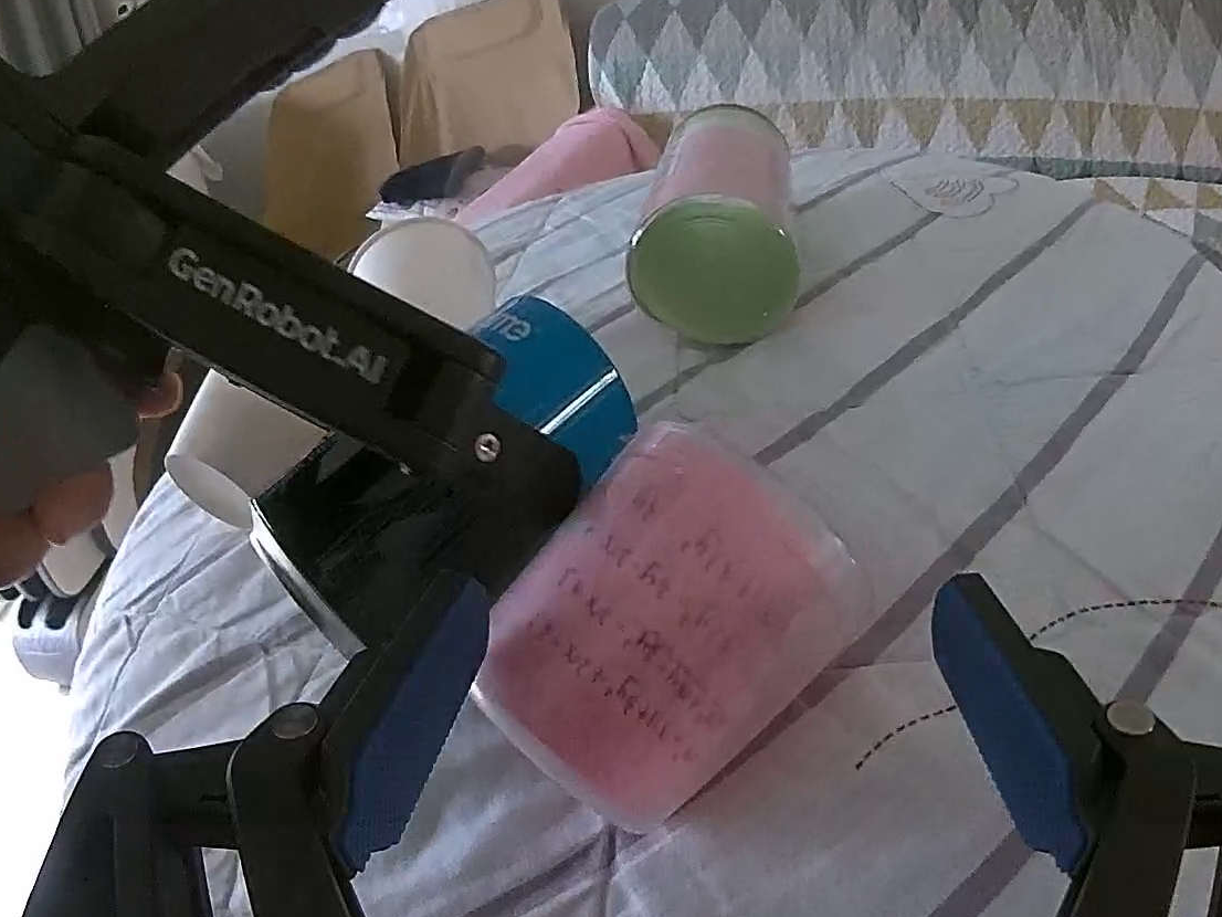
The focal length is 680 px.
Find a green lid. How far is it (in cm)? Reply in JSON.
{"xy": [716, 269], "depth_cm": 24.7}
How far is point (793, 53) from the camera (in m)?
1.141
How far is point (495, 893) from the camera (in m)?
0.115
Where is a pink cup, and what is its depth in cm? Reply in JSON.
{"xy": [692, 598], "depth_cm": 11.3}
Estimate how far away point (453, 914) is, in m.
0.111
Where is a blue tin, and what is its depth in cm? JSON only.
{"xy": [562, 383], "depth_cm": 18.7}
